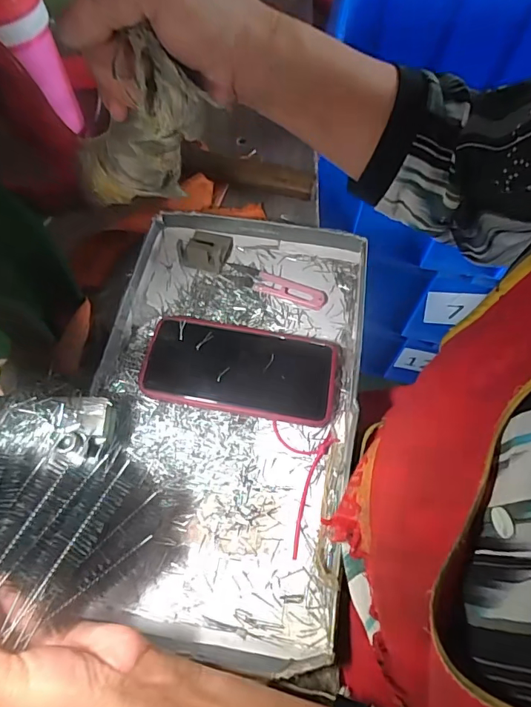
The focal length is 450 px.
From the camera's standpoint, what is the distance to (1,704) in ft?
0.628

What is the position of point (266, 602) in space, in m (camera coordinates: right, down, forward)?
(0.001, 0.177, 0.318)

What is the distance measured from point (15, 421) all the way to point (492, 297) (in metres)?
0.310

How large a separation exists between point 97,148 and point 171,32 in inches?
4.30

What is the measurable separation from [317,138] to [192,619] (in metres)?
0.339

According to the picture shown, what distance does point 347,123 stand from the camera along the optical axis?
284 mm

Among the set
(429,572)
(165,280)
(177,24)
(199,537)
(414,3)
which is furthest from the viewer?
(414,3)

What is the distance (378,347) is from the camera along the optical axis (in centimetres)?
100.7

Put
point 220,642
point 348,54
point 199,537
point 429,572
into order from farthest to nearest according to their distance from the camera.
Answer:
point 199,537 → point 220,642 → point 348,54 → point 429,572

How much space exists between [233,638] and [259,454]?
128 mm

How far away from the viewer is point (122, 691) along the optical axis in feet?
0.680

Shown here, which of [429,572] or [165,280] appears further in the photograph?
[165,280]

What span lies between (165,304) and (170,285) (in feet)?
0.071

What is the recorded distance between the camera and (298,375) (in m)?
0.378

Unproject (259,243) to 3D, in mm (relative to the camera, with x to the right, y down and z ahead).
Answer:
(-6, -112, 455)

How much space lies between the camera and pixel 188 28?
0.211 m

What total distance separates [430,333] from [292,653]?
707 millimetres

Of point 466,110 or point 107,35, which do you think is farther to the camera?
point 466,110

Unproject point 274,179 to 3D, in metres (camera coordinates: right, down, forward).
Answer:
(0.010, -0.183, 0.472)

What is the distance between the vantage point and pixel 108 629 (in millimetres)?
234

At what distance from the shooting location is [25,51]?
40.8cm

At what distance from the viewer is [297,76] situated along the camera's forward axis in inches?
10.02

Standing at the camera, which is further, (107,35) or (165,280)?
(165,280)
